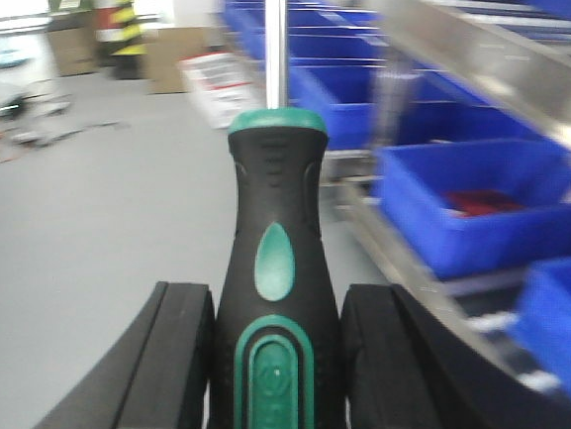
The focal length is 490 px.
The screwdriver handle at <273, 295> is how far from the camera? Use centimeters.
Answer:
11 cm
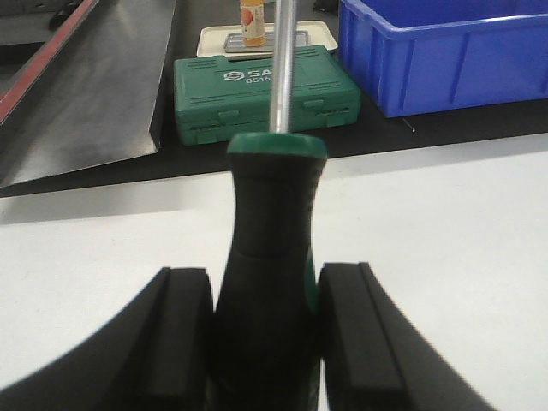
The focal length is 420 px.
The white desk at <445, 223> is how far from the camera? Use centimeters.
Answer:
64 cm
